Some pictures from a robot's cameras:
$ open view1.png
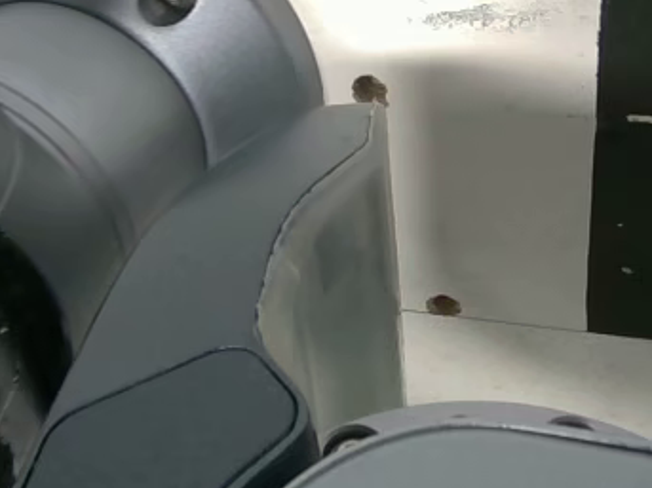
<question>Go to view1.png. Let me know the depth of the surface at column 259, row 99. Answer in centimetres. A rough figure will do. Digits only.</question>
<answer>17</answer>
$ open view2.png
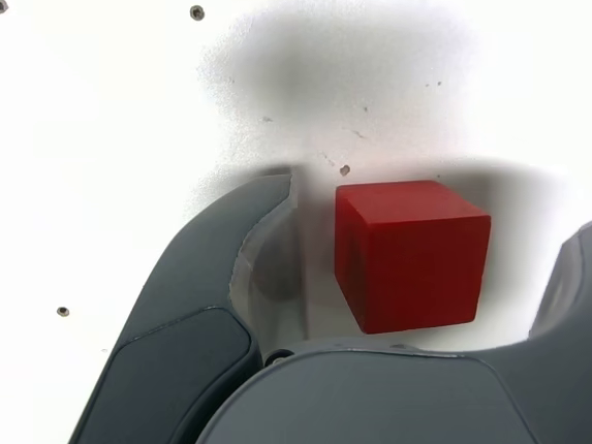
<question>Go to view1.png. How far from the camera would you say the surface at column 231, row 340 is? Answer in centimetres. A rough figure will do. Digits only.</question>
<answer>8</answer>
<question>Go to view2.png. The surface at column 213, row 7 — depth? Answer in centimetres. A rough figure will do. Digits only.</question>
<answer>13</answer>
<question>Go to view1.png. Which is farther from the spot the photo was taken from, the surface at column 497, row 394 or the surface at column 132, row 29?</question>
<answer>surface at column 497, row 394</answer>
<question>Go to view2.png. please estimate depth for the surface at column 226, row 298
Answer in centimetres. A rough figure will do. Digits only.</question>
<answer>8</answer>
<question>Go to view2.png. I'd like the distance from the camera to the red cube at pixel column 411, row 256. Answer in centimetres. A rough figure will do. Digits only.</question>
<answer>13</answer>
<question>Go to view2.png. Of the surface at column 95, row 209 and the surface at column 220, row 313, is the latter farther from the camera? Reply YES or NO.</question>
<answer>NO</answer>
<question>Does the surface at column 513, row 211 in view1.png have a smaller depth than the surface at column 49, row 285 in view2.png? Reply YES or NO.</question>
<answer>NO</answer>
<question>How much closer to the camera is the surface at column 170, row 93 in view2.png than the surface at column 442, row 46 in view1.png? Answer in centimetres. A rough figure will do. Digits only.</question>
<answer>2</answer>
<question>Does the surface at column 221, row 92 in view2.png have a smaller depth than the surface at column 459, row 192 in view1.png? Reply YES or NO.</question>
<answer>YES</answer>
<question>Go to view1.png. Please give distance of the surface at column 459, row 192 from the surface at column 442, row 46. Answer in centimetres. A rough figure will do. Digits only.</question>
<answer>4</answer>
